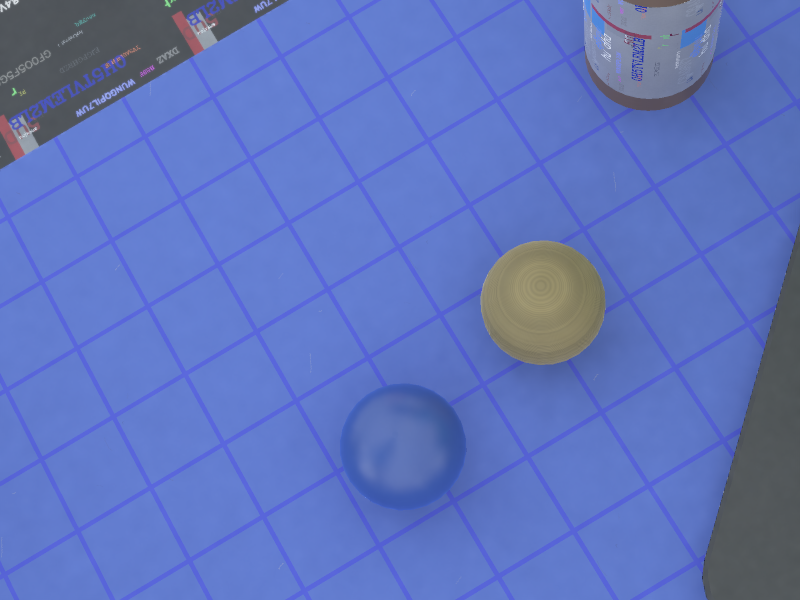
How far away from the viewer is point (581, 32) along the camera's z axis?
76.6cm

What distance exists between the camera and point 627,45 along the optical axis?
68.5 centimetres

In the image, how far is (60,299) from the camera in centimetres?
76.2

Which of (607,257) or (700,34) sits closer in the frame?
(700,34)

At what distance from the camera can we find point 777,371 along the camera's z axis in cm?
69.9

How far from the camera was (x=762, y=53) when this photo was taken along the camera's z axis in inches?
29.57

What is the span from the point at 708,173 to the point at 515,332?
0.135m

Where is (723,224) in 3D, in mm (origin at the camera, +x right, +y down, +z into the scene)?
(153, -36, 730)

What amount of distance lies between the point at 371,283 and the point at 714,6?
0.677 feet

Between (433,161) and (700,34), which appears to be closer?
(700,34)

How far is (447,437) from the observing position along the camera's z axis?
672mm

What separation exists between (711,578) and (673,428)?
0.071 metres

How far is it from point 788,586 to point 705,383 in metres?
0.099

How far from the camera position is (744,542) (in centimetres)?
68.0

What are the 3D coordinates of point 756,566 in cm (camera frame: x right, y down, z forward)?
(15.7, 11.7, 67.7)

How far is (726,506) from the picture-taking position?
2.248 feet

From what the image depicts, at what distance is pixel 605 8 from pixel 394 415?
19.8 cm

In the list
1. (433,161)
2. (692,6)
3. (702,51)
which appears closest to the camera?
(692,6)

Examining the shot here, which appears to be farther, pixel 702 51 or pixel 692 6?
pixel 702 51

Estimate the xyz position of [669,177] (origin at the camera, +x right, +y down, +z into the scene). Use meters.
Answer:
(0.129, -0.059, 0.740)

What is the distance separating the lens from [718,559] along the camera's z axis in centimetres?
67.9

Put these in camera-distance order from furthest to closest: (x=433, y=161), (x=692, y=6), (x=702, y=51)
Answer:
(x=433, y=161), (x=702, y=51), (x=692, y=6)

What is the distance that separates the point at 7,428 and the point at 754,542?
35.6 centimetres
